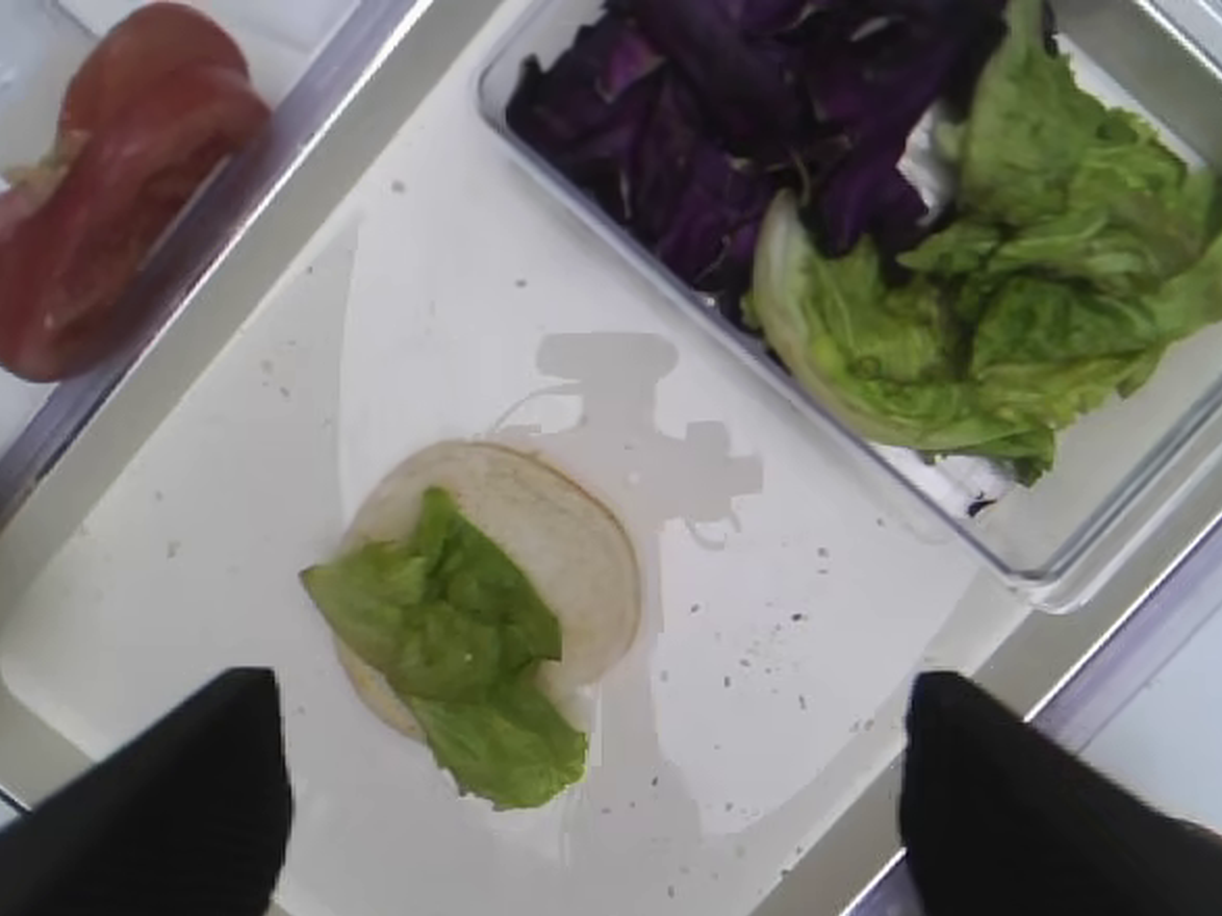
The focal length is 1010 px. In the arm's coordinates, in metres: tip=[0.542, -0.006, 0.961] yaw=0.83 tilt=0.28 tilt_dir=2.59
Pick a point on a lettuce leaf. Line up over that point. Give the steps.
Lettuce leaf: at (446, 656)
Going straight down, the gripper lands at: (623, 520)
Offset right in the image ≈ -0.048 m
Offset up in the image ≈ -0.036 m
Image right, in the arm's axes = (cos(yaw), sin(yaw)) = (cos(0.83), sin(0.83)) = (0.675, 0.738)
Image up, in the arm's axes = (-sin(yaw), cos(yaw)) = (-0.738, 0.675)
Move = offset right * image right + offset up * image up = -0.048 * (0.675, 0.738) + (-0.036) * (-0.738, 0.675) = (-0.006, -0.060) m
Target = tip + move = (0.542, -0.006) + (-0.006, -0.060) = (0.536, -0.066) m
Distance to move = sqrt((-0.006)^2 + (-0.060)^2) = 0.060 m
Lined up before moving (within 0.02 m)? 0.060 >= 0.02, so no
